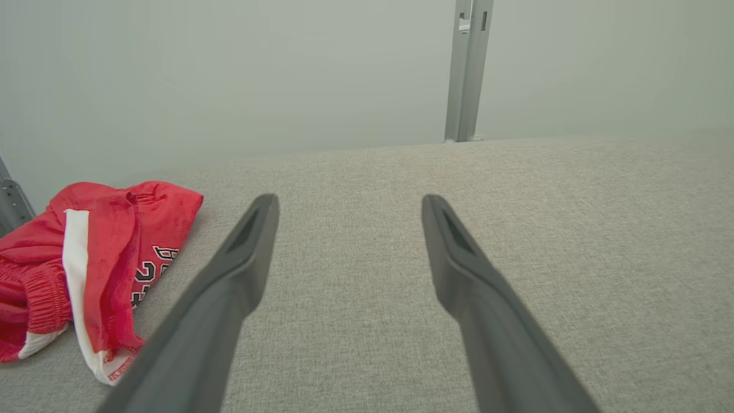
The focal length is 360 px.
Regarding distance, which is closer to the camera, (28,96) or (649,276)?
(649,276)

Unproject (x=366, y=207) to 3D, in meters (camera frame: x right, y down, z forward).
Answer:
(-0.001, 0.000, 0.348)

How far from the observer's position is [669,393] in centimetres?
20.6

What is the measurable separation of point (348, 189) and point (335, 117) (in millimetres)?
422

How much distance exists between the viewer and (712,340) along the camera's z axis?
0.229m

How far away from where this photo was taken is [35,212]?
0.749 meters

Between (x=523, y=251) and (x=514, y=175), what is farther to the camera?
(x=514, y=175)

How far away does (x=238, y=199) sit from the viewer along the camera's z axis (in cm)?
37.1

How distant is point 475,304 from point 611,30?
2.967 ft

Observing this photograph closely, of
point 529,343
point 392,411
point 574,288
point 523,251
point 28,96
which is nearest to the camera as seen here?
point 529,343

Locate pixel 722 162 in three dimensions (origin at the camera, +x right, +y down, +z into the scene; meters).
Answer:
(0.403, -0.049, 0.419)

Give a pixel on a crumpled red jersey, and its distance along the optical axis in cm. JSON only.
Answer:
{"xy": [88, 279], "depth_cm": 22.7}

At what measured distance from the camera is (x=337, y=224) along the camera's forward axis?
1.067ft

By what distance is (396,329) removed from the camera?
237 millimetres

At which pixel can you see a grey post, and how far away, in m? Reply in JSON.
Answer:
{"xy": [470, 35], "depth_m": 0.714}

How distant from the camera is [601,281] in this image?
10.51 inches

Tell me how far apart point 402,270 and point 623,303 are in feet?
0.482

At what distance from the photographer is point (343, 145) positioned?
792 millimetres

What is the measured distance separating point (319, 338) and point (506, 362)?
184 mm
